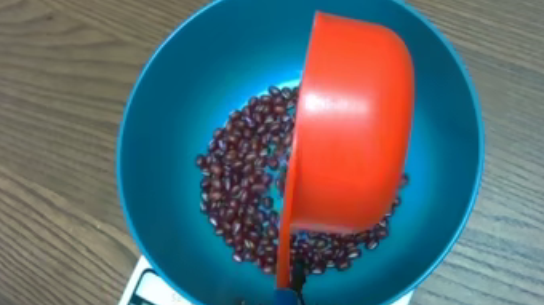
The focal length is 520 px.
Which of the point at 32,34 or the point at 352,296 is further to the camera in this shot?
the point at 32,34

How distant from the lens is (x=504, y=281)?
0.957ft

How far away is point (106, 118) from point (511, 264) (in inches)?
11.09

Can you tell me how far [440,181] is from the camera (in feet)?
0.839

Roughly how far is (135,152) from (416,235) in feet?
0.475

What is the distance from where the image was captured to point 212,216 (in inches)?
11.35

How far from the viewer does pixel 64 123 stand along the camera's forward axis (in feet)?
1.241

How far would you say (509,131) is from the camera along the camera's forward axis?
316 millimetres

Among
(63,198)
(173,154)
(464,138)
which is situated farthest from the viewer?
(63,198)

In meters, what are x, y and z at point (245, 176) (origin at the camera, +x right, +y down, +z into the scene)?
(-0.014, 0.013, 0.294)

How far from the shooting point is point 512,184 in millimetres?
306

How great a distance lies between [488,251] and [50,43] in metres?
0.343

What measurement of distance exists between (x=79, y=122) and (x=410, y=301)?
10.05 inches

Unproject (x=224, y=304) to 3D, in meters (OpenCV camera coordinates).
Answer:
(-0.021, 0.067, 0.231)

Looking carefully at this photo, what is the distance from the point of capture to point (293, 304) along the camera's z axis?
0.090 metres

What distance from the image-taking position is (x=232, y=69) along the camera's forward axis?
0.967ft

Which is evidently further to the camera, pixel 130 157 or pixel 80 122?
pixel 80 122

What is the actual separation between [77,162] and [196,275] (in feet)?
0.545

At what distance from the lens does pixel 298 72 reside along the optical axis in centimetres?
30.1

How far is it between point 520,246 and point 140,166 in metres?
0.218

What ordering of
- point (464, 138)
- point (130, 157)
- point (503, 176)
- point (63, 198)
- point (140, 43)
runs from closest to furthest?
point (464, 138)
point (130, 157)
point (503, 176)
point (63, 198)
point (140, 43)

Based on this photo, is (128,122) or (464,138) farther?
(128,122)

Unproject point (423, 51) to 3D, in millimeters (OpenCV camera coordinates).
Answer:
(72, -48, 244)
